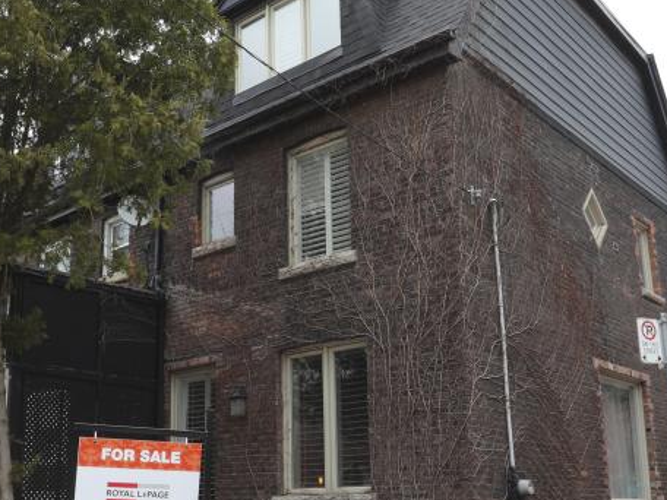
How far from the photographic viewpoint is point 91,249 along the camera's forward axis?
8.44m

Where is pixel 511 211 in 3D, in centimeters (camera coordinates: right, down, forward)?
(206, -43, 1019)

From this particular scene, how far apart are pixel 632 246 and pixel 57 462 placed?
9.25 m

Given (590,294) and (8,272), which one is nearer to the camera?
(8,272)

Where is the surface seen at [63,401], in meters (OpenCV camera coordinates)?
(-3.53, 1.97, 10.21)

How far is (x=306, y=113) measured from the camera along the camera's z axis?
35.3ft

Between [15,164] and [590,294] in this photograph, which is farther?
[590,294]

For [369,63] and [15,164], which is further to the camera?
[369,63]

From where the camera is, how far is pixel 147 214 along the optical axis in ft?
29.5

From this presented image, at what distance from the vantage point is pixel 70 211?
10.2 m

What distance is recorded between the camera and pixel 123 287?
11.4m

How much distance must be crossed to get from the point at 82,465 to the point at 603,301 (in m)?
7.88

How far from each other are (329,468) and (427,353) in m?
1.82

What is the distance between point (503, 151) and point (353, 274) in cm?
240

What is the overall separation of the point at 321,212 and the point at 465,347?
283 centimetres

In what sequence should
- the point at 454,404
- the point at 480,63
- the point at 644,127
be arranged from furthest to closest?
the point at 644,127, the point at 480,63, the point at 454,404

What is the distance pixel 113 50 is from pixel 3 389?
3637 mm

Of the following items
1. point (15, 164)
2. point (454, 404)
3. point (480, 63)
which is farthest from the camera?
point (480, 63)

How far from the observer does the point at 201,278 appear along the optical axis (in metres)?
11.4

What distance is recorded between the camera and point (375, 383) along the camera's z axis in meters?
9.26

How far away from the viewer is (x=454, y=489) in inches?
331

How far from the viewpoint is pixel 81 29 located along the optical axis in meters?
8.08

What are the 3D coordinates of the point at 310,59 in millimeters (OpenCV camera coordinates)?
(-356, -2520, 11331)
